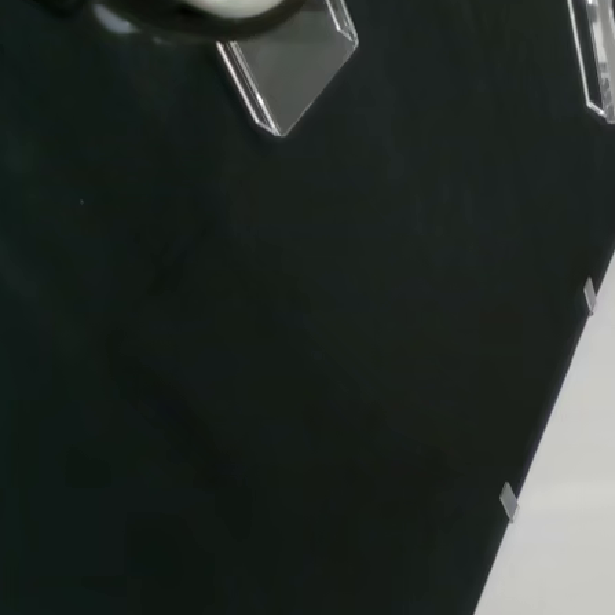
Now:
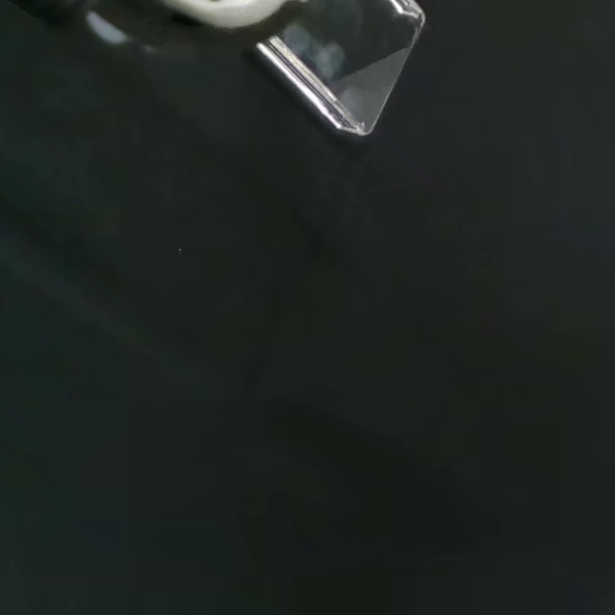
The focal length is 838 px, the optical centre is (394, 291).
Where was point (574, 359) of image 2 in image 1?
[391, 382]
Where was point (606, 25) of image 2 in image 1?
[497, 92]
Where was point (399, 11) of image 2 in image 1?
[337, 29]
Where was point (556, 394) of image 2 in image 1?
[368, 409]
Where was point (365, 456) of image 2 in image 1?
[196, 433]
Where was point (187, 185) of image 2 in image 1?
[110, 141]
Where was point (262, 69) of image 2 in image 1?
[207, 49]
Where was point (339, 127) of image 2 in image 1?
[257, 123]
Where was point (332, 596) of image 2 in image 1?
[131, 557]
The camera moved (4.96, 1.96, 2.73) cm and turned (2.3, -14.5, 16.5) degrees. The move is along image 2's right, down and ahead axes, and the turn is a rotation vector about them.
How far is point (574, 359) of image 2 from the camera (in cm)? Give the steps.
Match in image 1: (391, 382)
Lens distortion: small
Without the rotation = (391, 382) rotated by (-2.3, 14.5, -16.5) degrees = (638, 385)
Parallax in x = 638 − 574 = 64 px
Pixels from centre = 638 − 394 = 244 px
Depth = (focal length × move right − pixels from centre × move ahead) / parallax = (838 × 4.96 − 244 × 2.73) / 64 = (4156.48 − 666.12) / 64 = 3490.36 / 64 = 54.5 cm
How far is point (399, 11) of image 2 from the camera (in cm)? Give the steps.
Match in image 1: (337, 29)
Lens distortion: small
Without the rotation = (337, 29) rotated by (-2.3, 14.5, -16.5) degrees = (480, 61)
Parallax in x = 480 − 399 = 81 px
Pixels from centre = 480 − 394 = 86 px
Depth = (focal length × move right − pixels from centre × move ahead) / parallax = (838 × 4.96 − 86 × 2.73) / 81 = (4156.48 − 234.78) / 81 = 3921.7 / 81 = 48.4 cm
